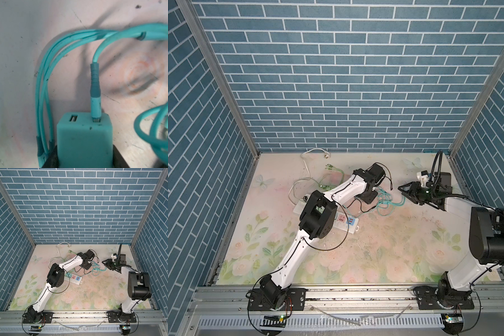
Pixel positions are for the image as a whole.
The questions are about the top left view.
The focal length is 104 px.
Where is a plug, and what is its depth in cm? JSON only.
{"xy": [84, 142], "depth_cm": 6.9}
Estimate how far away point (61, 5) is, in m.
0.087
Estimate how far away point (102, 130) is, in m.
0.068
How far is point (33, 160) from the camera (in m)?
0.115
